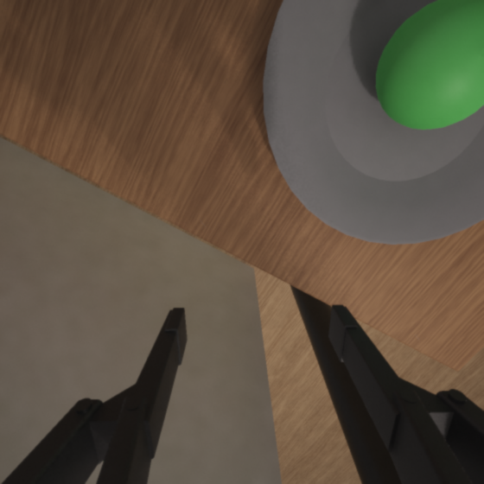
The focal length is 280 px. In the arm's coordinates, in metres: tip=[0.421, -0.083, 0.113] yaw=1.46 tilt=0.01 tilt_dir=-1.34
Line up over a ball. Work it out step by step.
Ball: pixel (435, 66)
Spot straight below the gripper: (249, 247)
Offset right in the image ≈ 0.091 m
Offset up in the image ≈ 0.121 m
Image right, in the arm's axes = (cos(yaw), sin(yaw)) = (cos(1.46), sin(1.46)) = (0.111, 0.994)
Image up, in the arm's axes = (-sin(yaw), cos(yaw)) = (-0.994, 0.111)
Move = offset right * image right + offset up * image up = 0.091 * (0.111, 0.994) + 0.121 * (-0.994, 0.111) = (-0.110, 0.104) m
Goal = tip + move = (0.421, -0.083) + (-0.110, 0.104) = (0.311, 0.021) m
Distance to move = sqrt((-0.110)^2 + 0.104^2) = 0.151 m
Lined up before the move (within 0.02 m)? 0.151 >= 0.02, so no
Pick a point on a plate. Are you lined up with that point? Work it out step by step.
Plate: pixel (353, 134)
Spot straight below the gripper: (249, 247)
Offset right in the image ≈ 0.077 m
Offset up in the image ≈ 0.090 m
Image right, in the arm's axes = (cos(yaw), sin(yaw)) = (cos(1.46), sin(1.46)) = (0.111, 0.994)
Image up, in the arm's axes = (-sin(yaw), cos(yaw)) = (-0.994, 0.111)
Move = offset right * image right + offset up * image up = 0.077 * (0.111, 0.994) + 0.090 * (-0.994, 0.111) = (-0.081, 0.087) m
Goal = tip + move = (0.421, -0.083) + (-0.081, 0.087) = (0.340, 0.004) m
Distance to move = sqrt((-0.081)^2 + 0.087^2) = 0.119 m
Lined up (within 0.02 m)? 0.119 >= 0.02, so no
